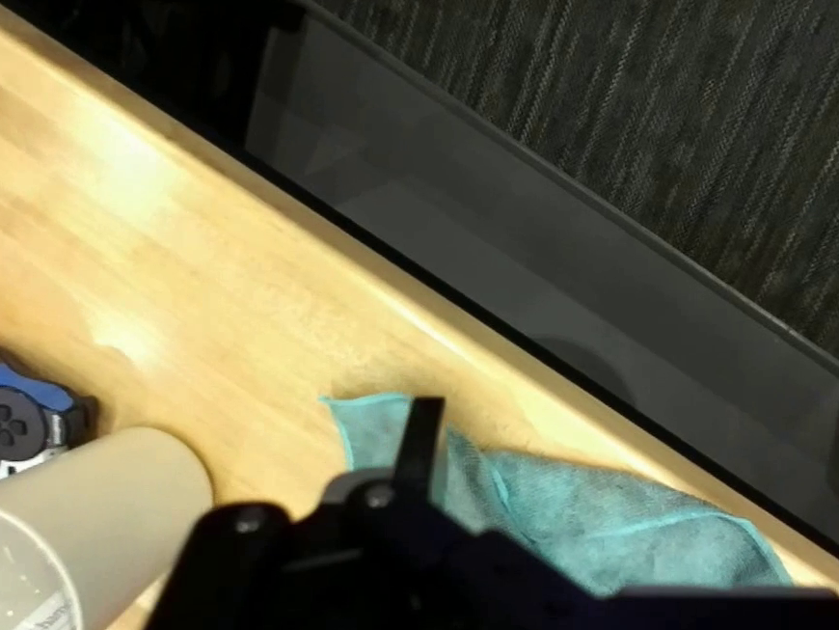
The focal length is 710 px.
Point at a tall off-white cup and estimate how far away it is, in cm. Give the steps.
Pixel: (54, 548)
Edges: (2, 481), (124, 608)
Size in the image = sqrt((124 - 2)**2 + (608 - 481)**2) = 176 px
Physical size ~ 8.4 cm
Depth = focal length * physical size / size in the image = 710 * 8.4 / 176 = 33.9 cm
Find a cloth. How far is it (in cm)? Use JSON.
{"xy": [624, 534], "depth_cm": 37.8}
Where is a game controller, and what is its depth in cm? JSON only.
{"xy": [29, 416], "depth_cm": 40.0}
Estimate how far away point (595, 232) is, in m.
1.380
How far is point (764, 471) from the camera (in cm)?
143.6
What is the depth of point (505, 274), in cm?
144.1
